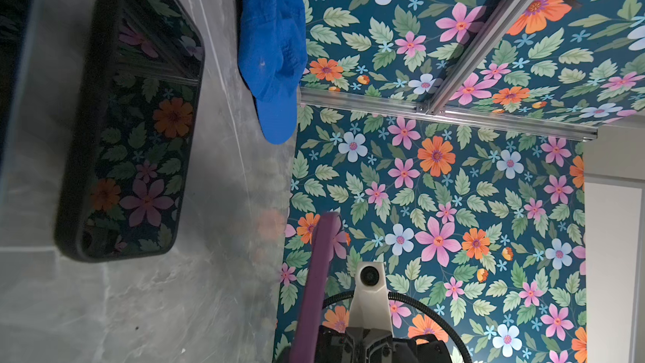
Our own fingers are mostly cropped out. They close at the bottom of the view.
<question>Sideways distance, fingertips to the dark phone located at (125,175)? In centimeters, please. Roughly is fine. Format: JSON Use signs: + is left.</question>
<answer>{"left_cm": 12}</answer>
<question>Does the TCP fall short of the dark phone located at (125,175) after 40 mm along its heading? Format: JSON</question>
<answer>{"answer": true}</answer>
